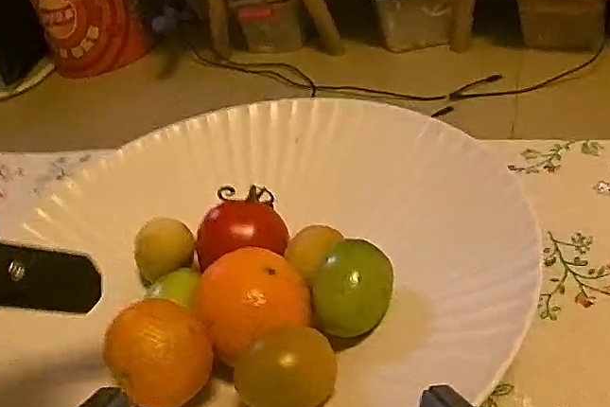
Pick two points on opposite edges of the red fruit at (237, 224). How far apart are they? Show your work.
True size ~ 3.2 cm
Opposite edges: (197, 232), (279, 216)
Size in the image = sqrt((279 - 197)**2 + (232 - 216)**2) = 84 px
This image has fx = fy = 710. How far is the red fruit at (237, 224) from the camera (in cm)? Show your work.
Depth = focal length * true size / size in the image = 710 * 3.2 / 84 = 27.0 cm
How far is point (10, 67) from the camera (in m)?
1.385
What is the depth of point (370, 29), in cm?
119.7
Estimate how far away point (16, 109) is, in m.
1.380
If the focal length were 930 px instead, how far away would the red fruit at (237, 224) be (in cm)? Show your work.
Depth = focal length * true size / size in the image = 930 * 3.2 / 84 = 35.4 cm
